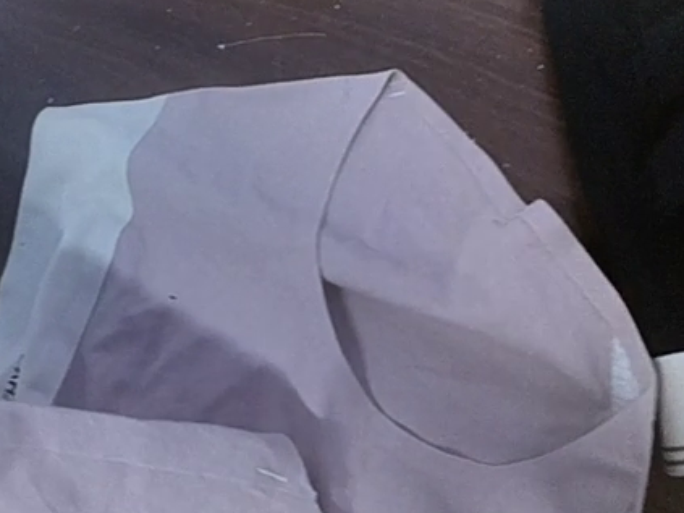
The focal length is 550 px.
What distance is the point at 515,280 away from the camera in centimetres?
17.0

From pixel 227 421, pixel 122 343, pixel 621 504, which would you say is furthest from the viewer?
pixel 122 343

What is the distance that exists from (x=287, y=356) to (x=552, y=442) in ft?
0.296

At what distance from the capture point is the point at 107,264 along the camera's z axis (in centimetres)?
20.9

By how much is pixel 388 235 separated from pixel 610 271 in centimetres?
7.7

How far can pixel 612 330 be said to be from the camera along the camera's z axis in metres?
0.147

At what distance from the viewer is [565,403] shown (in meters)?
0.155

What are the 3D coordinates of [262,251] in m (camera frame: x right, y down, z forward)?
(-0.028, -0.002, 0.196)

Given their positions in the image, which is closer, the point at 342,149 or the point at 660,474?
the point at 660,474

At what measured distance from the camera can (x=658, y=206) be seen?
15.0cm

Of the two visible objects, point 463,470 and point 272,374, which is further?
point 272,374

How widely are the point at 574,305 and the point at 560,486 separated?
5.4 centimetres

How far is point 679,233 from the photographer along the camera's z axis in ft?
0.475

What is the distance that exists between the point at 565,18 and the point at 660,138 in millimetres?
69

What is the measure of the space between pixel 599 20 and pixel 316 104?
0.121 m

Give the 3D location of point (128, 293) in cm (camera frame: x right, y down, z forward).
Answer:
(-8.3, 1.4, 20.2)

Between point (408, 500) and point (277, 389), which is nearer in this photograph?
point (408, 500)

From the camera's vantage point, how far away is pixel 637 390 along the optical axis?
0.442 feet

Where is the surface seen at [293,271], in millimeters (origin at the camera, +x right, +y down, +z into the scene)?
(-17, 5, 191)

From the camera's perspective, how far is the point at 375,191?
198 millimetres

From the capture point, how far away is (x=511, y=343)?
167mm

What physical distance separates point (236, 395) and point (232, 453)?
3.7 cm

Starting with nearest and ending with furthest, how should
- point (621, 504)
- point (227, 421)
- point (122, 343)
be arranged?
point (621, 504) < point (227, 421) < point (122, 343)
